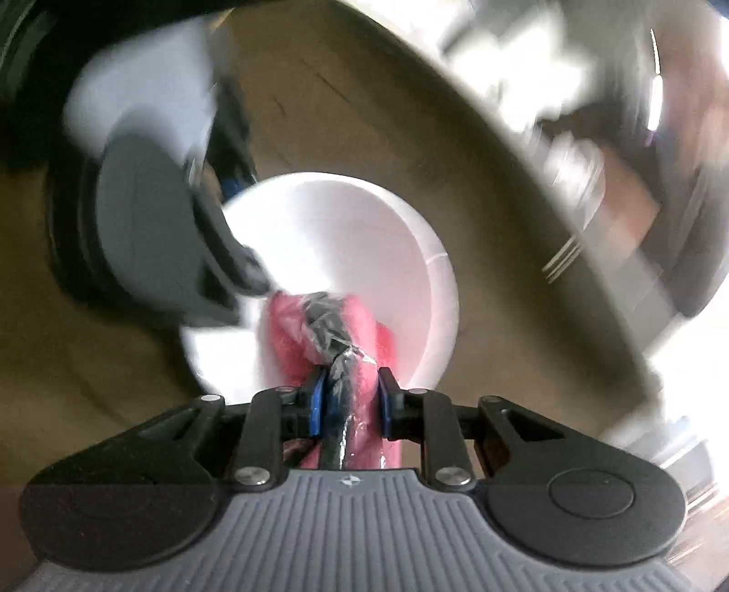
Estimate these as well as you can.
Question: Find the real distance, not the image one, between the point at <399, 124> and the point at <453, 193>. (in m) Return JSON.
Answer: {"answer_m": 0.108}

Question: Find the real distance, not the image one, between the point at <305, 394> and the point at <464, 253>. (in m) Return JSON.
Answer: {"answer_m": 0.297}

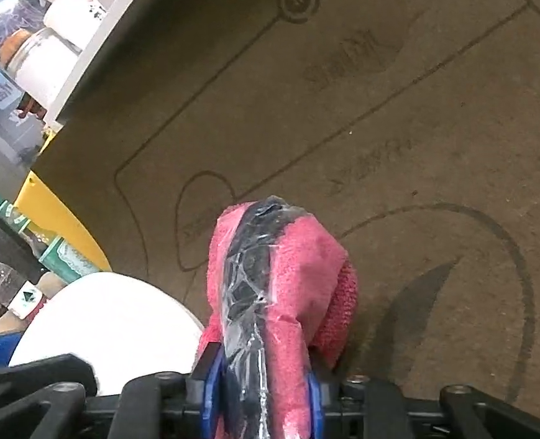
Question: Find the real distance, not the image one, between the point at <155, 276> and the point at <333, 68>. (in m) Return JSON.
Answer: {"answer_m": 0.296}

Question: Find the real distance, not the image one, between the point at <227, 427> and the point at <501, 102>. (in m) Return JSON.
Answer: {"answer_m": 0.223}

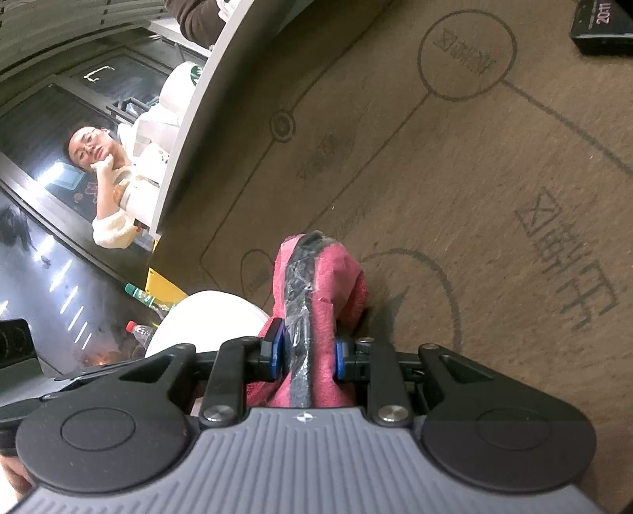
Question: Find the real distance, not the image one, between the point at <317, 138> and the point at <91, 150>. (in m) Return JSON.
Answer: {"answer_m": 0.830}

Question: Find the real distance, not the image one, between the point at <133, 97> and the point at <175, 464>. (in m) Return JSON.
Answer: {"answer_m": 1.975}

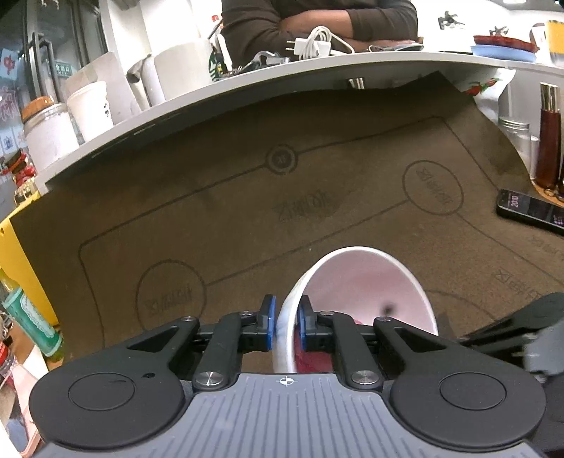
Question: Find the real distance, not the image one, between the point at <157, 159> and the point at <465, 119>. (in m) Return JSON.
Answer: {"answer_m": 0.509}

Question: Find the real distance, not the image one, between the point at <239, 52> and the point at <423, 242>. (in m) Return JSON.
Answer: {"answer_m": 0.402}

